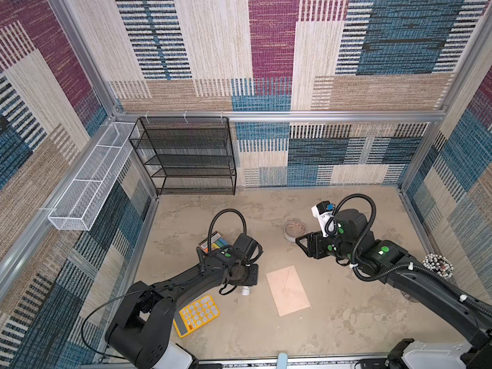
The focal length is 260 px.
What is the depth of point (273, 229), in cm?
108.3
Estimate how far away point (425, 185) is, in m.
1.102
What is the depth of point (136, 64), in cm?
82.3
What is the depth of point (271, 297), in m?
0.899
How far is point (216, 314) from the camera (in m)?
0.857
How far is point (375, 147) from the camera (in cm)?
110.6
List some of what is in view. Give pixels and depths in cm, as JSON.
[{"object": "pink envelope", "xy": [288, 293], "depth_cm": 90.1}, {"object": "white wire basket", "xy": [76, 209], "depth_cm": 71.1}, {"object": "black mesh shelf rack", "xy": [185, 155], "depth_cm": 111.3}]
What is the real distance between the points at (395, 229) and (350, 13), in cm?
77.5
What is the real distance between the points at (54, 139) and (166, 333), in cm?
61.3
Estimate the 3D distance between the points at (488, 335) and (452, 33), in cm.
84.1
